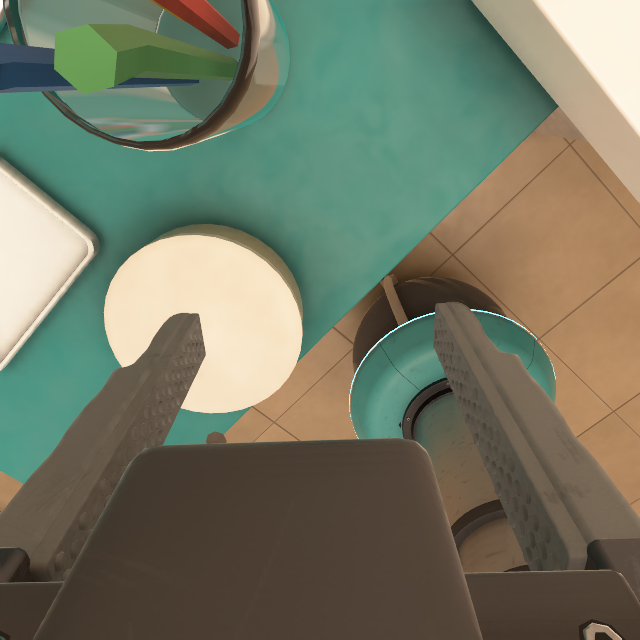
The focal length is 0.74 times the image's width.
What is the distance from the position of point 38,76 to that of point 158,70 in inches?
1.09

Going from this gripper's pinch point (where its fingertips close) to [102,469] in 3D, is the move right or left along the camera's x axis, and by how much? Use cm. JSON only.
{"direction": "left", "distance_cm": 4.2}

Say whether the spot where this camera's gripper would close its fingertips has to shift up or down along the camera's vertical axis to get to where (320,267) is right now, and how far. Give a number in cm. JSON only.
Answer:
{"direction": "up", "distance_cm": 3.8}

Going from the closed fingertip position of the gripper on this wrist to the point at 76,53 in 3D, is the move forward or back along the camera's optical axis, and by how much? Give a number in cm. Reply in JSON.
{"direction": "back", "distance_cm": 9.5}

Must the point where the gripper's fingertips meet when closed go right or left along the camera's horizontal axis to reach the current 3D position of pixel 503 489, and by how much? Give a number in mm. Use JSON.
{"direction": "right", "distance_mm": 40}

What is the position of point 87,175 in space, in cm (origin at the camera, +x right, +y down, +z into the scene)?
(-14.4, -8.9, 29.6)

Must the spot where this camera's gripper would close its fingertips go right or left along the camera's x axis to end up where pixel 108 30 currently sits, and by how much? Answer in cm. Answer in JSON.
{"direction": "left", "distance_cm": 3.4}

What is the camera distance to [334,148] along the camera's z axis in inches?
11.30

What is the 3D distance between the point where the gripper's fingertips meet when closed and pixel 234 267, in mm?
125

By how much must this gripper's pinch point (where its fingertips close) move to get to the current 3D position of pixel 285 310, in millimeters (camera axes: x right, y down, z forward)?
(-20, -9, 122)

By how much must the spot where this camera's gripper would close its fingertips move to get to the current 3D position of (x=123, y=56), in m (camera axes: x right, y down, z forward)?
(-0.032, -0.047, -0.090)

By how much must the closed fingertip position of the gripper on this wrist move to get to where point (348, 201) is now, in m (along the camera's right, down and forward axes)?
(0.019, -0.077, 0.131)

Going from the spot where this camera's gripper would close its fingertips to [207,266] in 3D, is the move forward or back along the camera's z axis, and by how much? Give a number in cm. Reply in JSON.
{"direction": "forward", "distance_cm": 11.0}

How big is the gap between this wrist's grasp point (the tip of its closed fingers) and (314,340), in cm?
17.3

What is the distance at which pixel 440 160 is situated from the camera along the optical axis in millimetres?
289

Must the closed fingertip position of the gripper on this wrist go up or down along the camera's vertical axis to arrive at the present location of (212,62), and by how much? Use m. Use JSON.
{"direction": "up", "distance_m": 0.092}

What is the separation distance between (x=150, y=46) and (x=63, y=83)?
0.035 meters

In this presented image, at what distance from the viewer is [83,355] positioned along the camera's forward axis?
1.148 ft

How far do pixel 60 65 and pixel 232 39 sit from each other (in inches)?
6.44

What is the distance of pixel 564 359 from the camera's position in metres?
1.208
